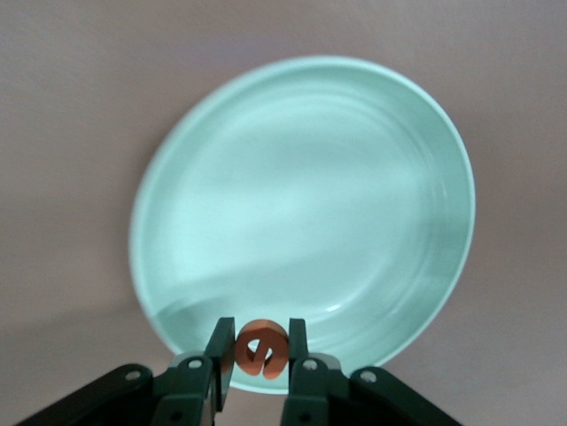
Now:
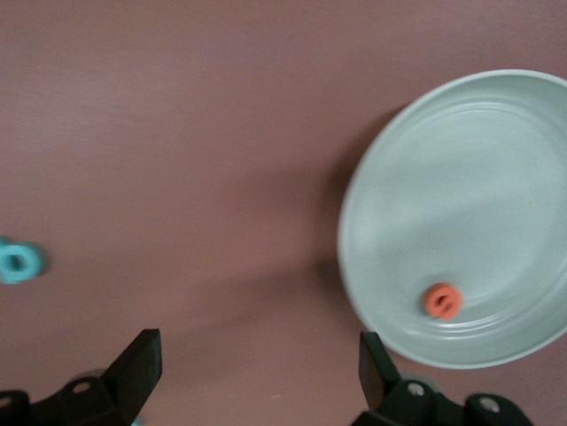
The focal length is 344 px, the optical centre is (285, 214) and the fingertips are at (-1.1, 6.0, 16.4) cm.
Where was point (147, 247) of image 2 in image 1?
out of view
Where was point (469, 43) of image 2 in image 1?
[318, 19]
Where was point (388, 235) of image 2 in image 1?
[216, 247]
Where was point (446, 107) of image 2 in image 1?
[287, 96]
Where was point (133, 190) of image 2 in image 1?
out of view
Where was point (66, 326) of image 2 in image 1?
out of view
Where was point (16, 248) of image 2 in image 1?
out of view
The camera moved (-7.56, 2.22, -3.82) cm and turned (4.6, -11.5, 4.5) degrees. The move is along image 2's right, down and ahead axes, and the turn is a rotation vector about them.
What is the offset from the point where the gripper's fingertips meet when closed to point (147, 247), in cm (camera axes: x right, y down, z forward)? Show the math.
Match in image 1: out of view, so can't triangulate
Depth ≈ 22.9 cm
Right of the camera = (x - centre x) · depth / focal length = (147 - 285) · 22.9 / 344 = -9.2 cm
Down from the camera = (y - centre y) · depth / focal length = (247 - 214) · 22.9 / 344 = 2.2 cm
From the fingertips = (right, down, depth) - fingertips = (-9.2, 2.2, 22.9) - (-1.1, 6.0, 16.4) = (-8.1, -3.8, 6.5) cm
Between the fingers? no
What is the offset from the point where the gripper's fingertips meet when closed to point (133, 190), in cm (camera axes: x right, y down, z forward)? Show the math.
Match in image 1: out of view, so can't triangulate
Depth ≈ 22.0 cm
Right of the camera = (x - centre x) · depth / focal length = (133 - 285) · 22.0 / 344 = -9.7 cm
Down from the camera = (y - centre y) · depth / focal length = (190 - 214) · 22.0 / 344 = -1.5 cm
From the fingertips = (right, down, depth) - fingertips = (-9.7, -1.5, 22.0) - (-1.1, 6.0, 16.4) = (-8.6, -7.5, 5.6) cm
Between the fingers? no
